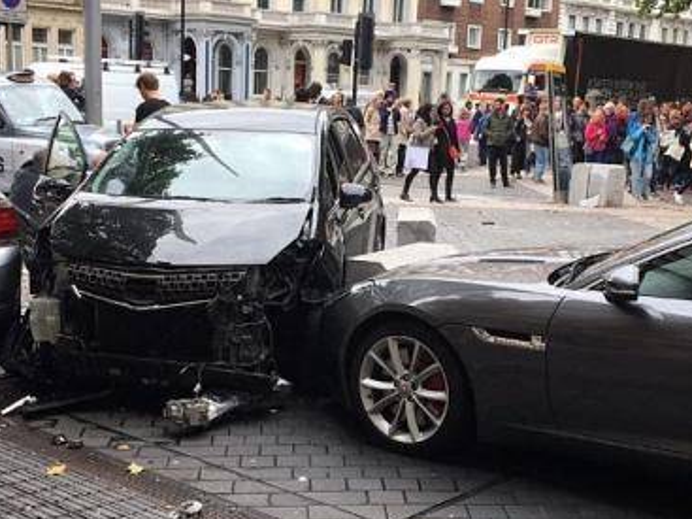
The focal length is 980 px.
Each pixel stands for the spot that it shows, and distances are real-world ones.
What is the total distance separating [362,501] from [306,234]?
5.61 feet

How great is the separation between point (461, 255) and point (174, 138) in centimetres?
242

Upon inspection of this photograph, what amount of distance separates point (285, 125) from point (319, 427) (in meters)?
2.42

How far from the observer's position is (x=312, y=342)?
5.67 metres

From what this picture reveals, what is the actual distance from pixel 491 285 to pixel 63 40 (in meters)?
41.8

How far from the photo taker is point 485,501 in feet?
15.3

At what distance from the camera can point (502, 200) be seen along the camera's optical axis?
17.3m

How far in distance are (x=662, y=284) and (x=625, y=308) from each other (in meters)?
0.21

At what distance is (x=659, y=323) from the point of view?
4283mm

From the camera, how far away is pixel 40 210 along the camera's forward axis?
6994mm

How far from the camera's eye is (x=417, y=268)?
539 cm

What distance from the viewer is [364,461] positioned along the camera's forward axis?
5.13m

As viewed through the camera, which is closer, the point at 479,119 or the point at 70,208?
the point at 70,208

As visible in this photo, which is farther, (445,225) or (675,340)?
(445,225)

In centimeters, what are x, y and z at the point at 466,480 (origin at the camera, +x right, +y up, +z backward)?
(60, -110, -492)

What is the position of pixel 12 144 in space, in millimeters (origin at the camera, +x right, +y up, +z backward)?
(-4258, 1468, -12390)

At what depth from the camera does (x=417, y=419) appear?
5.12 meters

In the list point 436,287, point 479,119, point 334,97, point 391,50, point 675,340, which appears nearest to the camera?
point 675,340

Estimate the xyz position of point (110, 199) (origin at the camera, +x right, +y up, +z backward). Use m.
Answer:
(-1.51, 0.39, -6.23)

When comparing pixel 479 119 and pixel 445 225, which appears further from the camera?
pixel 479 119

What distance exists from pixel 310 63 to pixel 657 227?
42377 mm

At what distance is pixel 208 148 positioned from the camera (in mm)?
6779

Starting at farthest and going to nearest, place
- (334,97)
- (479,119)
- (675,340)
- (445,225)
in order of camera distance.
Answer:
(479,119), (334,97), (445,225), (675,340)
